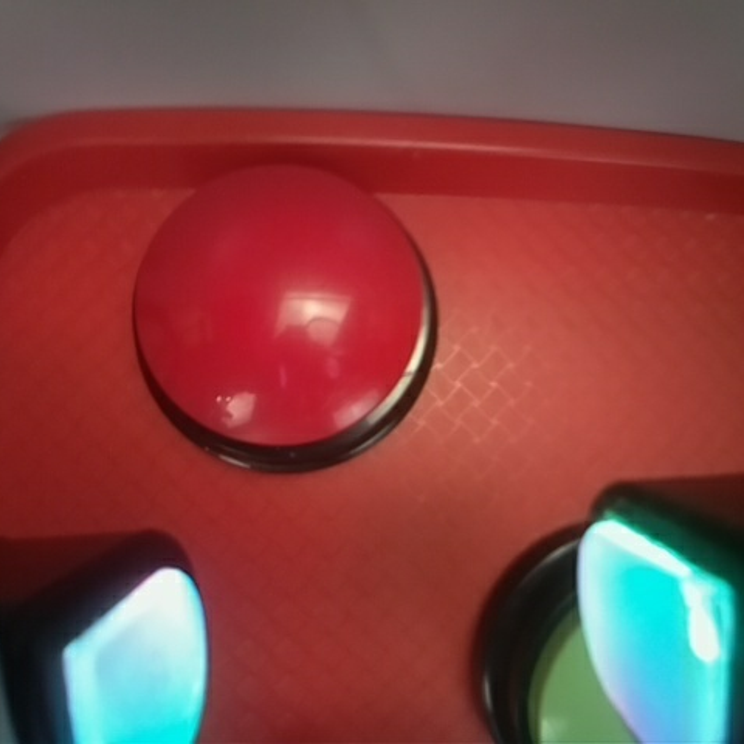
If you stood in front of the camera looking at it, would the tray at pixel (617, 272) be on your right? No.
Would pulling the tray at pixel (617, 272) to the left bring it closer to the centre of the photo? Yes.
